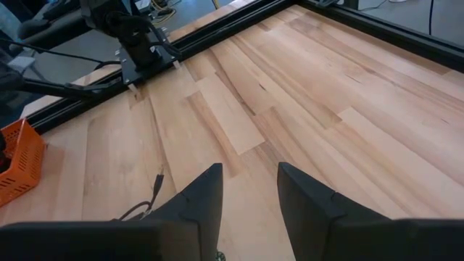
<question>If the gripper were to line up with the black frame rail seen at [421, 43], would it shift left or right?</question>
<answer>Right, as far as I can tell.</answer>
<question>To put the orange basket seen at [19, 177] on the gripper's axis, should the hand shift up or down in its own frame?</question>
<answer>The gripper should go down.</answer>
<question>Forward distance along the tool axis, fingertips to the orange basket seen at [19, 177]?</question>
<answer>Around 22.1 centimetres forward.</answer>
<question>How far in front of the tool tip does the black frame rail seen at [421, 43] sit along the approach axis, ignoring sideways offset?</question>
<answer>Still 25.5 centimetres.</answer>
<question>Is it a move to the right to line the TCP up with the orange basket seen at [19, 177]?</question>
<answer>No</answer>
